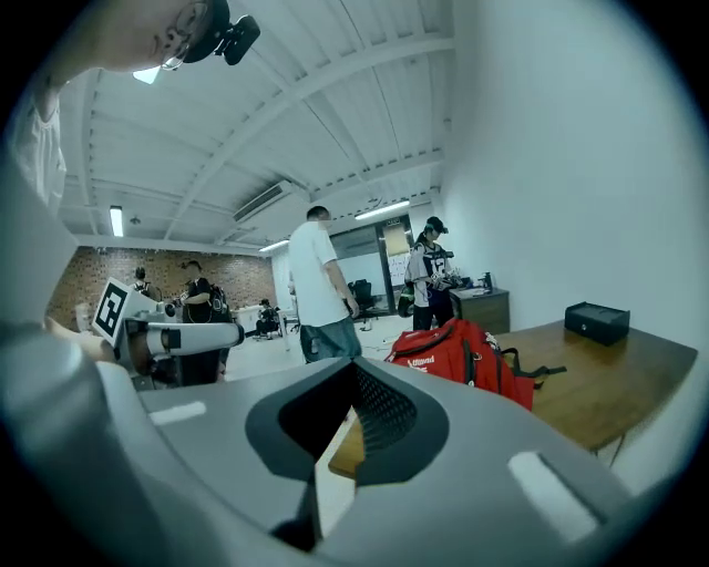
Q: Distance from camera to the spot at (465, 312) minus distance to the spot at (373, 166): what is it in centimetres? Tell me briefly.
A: Just about -107 centimetres.
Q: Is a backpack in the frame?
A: Yep.
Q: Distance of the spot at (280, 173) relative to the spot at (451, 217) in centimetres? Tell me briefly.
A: I'd say 292 centimetres.
